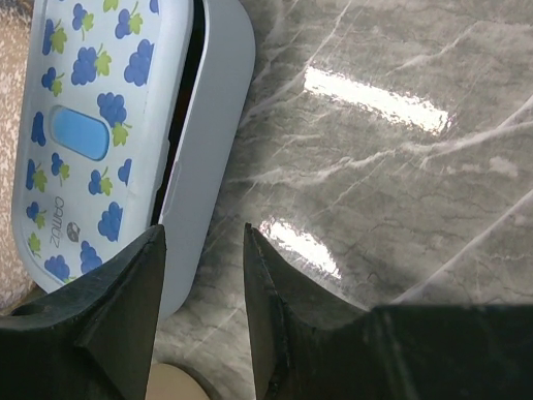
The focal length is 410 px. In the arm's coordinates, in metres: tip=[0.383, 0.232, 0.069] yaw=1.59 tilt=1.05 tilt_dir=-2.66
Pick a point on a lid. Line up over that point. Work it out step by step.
Lid: at (113, 22)
Spot straight below the gripper: (279, 226)
Offset right in the image: about -0.050 m
Offset up in the image: about 0.092 m
Image right, in the arm's axes = (cos(yaw), sin(yaw)) = (cos(1.59), sin(1.59)) = (-0.019, 1.000)
Image up, in the arm's axes = (-sin(yaw), cos(yaw)) = (-1.000, -0.019)
Move = offset right * image right + offset up * image up = -0.050 * (-0.019, 1.000) + 0.092 * (-1.000, -0.019) = (-0.091, -0.052) m
New position = tip + move = (0.383, 0.232) + (-0.091, -0.052) = (0.292, 0.180) m
Distance to move = sqrt((-0.091)^2 + (-0.052)^2) = 0.105 m
Lined up already (within 0.02 m)? 0.105 >= 0.02, so no
